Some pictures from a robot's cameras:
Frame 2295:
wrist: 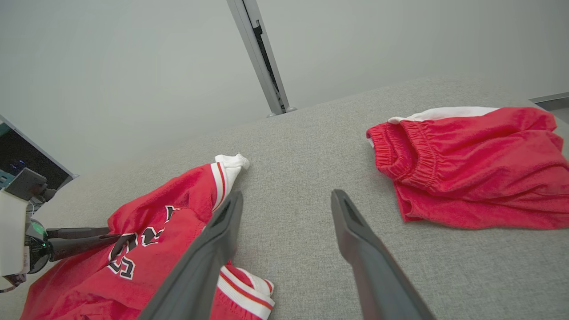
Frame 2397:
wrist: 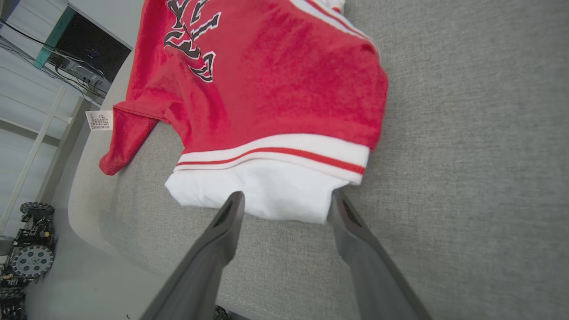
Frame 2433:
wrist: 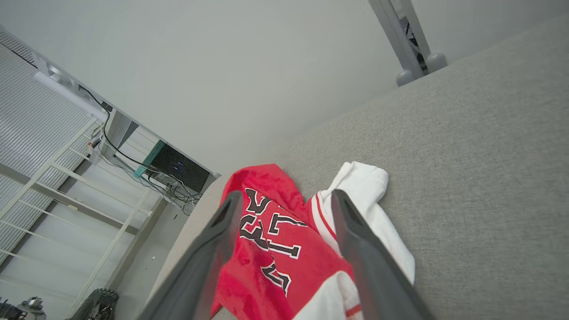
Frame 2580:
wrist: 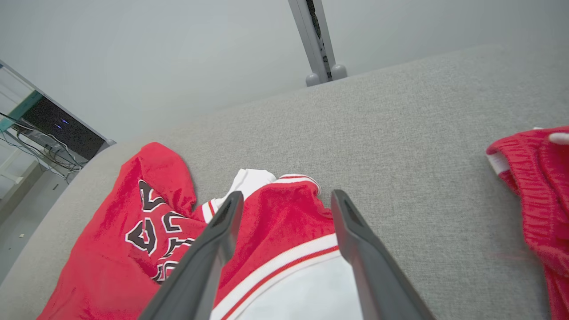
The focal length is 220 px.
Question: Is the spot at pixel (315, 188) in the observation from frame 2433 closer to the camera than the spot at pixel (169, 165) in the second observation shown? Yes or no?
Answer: No

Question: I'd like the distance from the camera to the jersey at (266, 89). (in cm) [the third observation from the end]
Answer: 13.1

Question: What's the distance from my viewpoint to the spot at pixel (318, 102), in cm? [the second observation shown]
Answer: 10.9

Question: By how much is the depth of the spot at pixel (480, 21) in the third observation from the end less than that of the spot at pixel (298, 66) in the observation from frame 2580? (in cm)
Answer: 48.8

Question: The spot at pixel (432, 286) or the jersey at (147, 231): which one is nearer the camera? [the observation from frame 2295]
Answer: spot at pixel (432, 286)

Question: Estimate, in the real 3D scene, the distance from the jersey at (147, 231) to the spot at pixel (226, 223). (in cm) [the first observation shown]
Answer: 25.1

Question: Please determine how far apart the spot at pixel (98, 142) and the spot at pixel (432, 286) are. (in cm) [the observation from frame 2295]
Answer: 108.9

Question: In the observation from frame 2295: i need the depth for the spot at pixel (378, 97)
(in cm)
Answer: 39.6

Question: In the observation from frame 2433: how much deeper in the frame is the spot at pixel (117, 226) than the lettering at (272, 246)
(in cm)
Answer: 163.9

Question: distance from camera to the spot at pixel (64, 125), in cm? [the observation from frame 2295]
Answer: 78.9

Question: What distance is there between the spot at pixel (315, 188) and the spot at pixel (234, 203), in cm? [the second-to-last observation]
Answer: 22.5

